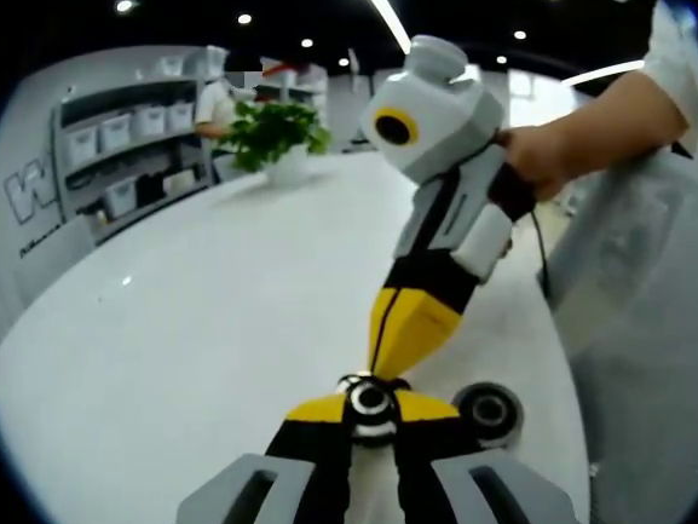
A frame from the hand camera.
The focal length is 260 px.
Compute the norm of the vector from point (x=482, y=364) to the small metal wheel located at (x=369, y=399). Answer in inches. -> approx 3.3 inches
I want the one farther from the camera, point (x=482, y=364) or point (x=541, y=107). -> point (x=541, y=107)
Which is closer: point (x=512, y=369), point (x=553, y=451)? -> Point (x=553, y=451) is closer to the camera.
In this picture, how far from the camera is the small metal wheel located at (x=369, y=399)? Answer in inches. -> 4.8 inches from the camera.
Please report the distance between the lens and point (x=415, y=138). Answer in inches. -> It's roughly 5.1 inches from the lens.
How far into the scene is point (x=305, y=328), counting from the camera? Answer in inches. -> Point (x=305, y=328) sits about 7.9 inches away.
